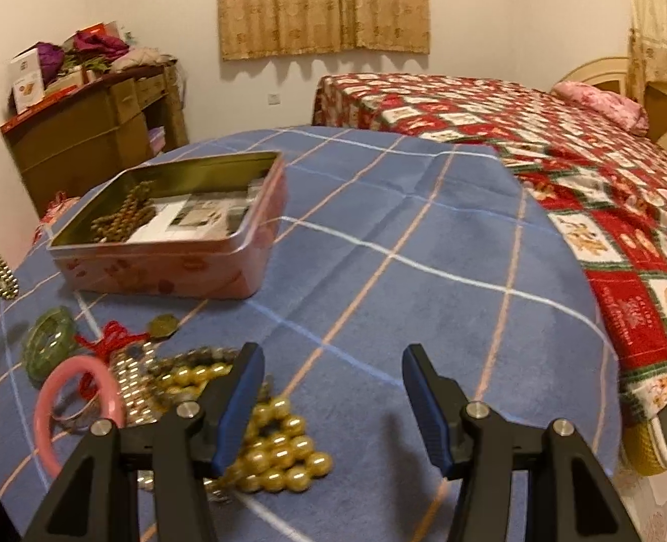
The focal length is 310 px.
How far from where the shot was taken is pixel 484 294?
7.34 inches

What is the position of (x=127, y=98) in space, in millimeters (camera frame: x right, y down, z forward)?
(-836, -703, 906)

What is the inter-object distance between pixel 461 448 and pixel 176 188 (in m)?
0.350

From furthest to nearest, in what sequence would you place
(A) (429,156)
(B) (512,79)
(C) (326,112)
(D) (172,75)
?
(B) (512,79) → (D) (172,75) → (C) (326,112) → (A) (429,156)

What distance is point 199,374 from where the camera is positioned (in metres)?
0.136

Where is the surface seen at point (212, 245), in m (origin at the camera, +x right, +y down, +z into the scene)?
(-0.071, -0.015, 0.171)

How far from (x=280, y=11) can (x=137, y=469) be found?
227.9 centimetres

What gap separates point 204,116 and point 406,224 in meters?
2.231

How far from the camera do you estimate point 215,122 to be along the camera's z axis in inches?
78.12

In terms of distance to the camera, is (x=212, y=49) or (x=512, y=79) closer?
(x=212, y=49)

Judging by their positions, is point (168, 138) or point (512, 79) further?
point (512, 79)

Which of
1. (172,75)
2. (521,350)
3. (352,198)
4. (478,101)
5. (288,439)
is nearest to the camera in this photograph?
(288,439)

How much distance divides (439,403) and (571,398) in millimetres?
111

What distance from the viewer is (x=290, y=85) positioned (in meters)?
1.932

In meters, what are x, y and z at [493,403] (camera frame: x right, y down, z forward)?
(0.079, 0.065, 0.127)

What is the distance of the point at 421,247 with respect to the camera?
23.0cm

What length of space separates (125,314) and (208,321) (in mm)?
72

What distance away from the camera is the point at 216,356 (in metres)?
0.151

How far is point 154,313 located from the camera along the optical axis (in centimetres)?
18.9

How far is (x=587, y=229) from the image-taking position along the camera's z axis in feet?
0.800

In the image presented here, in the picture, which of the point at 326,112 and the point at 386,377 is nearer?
the point at 386,377

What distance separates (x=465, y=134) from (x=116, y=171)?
1.197m

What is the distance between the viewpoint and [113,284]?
0.197m
